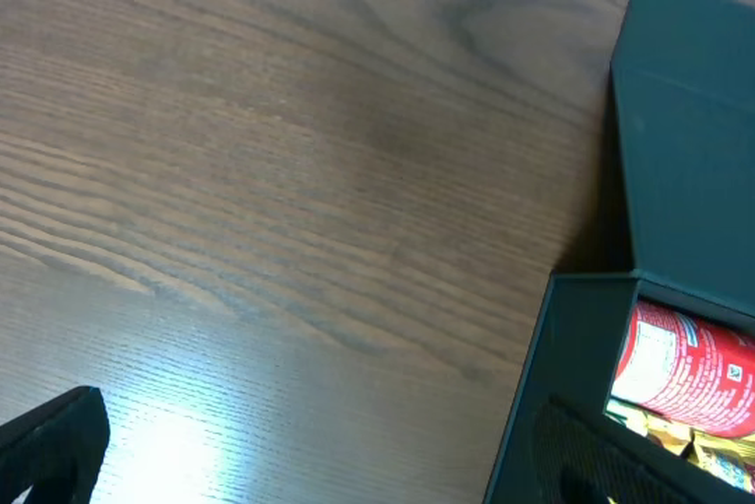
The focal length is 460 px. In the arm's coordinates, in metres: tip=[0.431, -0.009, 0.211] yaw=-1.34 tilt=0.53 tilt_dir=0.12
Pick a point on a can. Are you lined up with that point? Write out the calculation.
Can: at (687, 373)
Where the gripper would land: (294, 324)
Error right in the image ~ 0.225 m
Error up in the image ~ -0.022 m
Image right, in the arm's axes = (cos(yaw), sin(yaw)) = (cos(-1.34), sin(-1.34)) = (0.229, -0.973)
Image up, in the arm's axes = (-sin(yaw), cos(yaw)) = (0.973, 0.229)
Move = error right * image right + error up * image up = 0.225 * (0.229, -0.973) + (-0.022) * (0.973, 0.229) = (0.030, -0.224) m
Goal = tip + move = (0.431, -0.009) + (0.030, -0.224) = (0.461, -0.233) m
Length of the move = sqrt(0.030**2 + (-0.224)**2) = 0.226 m
Lined up (within 0.02 m)? 0.226 >= 0.02, so no
